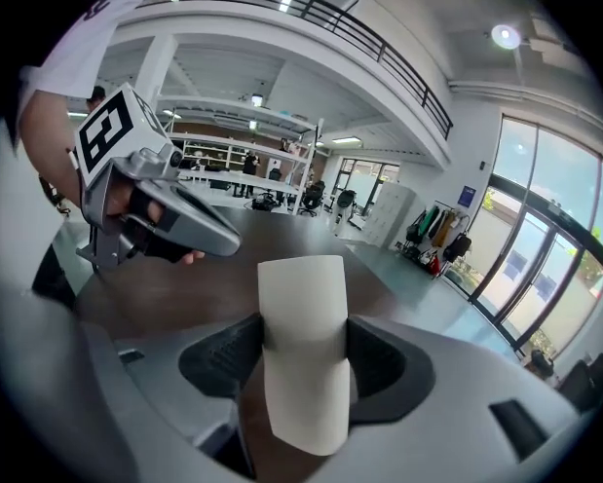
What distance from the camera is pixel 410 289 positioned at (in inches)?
79.52

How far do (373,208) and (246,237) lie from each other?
4496mm

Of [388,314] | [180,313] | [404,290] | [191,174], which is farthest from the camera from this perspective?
[404,290]

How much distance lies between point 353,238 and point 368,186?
2.51 m

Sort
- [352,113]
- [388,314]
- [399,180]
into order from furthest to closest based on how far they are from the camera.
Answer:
[399,180] → [352,113] → [388,314]

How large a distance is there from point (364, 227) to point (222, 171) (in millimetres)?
4151

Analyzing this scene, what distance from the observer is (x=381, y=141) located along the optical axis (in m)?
3.46

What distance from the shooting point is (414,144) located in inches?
105.58

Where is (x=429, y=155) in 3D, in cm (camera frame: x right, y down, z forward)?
(273.1, -186.5, 226.7)

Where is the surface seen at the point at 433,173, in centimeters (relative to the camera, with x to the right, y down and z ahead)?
(335.9, -173.5, 275.6)

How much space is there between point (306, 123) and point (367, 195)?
14.358 ft

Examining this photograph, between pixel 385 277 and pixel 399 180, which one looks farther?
pixel 399 180

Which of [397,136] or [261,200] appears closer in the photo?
[261,200]

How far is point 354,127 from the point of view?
2.85 m

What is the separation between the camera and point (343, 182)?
6.00 meters

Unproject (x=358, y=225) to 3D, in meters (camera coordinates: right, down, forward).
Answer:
(2.041, -0.583, 5.077)

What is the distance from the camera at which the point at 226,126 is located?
455.3cm

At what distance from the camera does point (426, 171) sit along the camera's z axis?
2.94 m

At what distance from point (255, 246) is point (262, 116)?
1.98 meters

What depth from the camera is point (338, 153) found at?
588.3 centimetres

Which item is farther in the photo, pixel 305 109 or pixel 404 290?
pixel 305 109

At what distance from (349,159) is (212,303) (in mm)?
6918

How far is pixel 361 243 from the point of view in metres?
3.42
